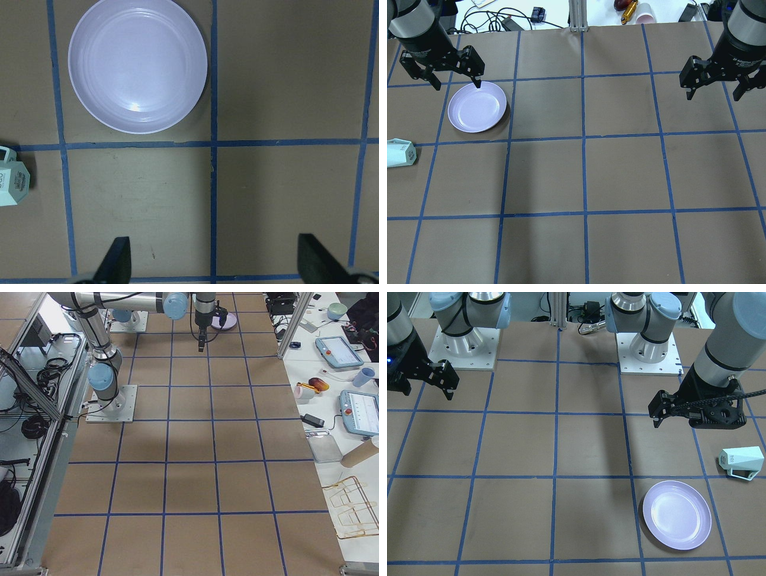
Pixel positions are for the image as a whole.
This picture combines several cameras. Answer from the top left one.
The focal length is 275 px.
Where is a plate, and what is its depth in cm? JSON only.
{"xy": [137, 66], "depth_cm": 41.7}
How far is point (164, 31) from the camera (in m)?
0.408
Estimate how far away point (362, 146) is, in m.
0.444
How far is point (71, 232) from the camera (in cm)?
46.6
